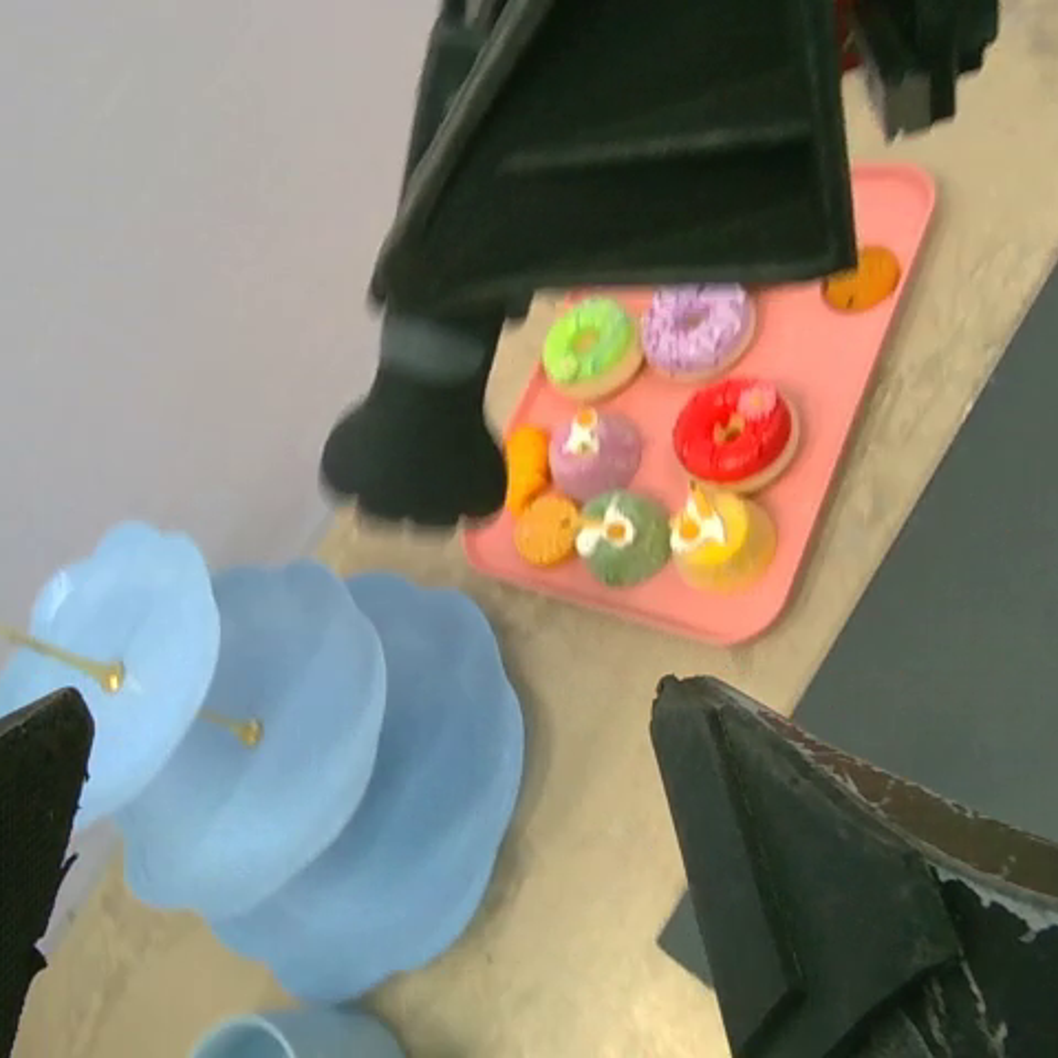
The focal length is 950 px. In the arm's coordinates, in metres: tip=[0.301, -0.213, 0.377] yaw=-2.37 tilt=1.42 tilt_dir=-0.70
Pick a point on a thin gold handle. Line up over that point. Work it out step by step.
Thin gold handle: at (109, 671)
Where the gripper would land: (897, 969)
Offset right in the image ≈ -0.280 m
Offset up in the image ≈ 0.130 m
Image right, in the arm's axes = (cos(yaw), sin(yaw)) = (cos(-2.37), sin(-2.37)) = (-0.717, -0.697)
Image up, in the arm's axes = (-sin(yaw), cos(yaw)) = (0.697, -0.717)
Move = offset right × image right + offset up × image up = -0.280 × (-0.717, -0.697) + 0.130 × (0.697, -0.717) = (0.291, 0.102) m
Goal = tip + move = (0.301, -0.213) + (0.291, 0.102) = (0.592, -0.111) m
Distance to move = √(0.291² + 0.102²) = 0.308 m
Lined up before moving (within 0.02 m)? 0.308 ≥ 0.02, so no
